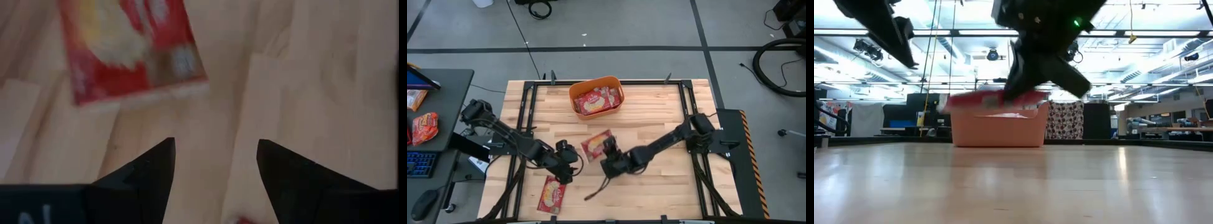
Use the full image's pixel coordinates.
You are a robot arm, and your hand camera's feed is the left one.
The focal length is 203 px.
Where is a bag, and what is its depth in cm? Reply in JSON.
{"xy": [131, 46], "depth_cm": 23.0}
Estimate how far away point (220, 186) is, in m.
0.223
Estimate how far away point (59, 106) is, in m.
0.226
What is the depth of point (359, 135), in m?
0.249
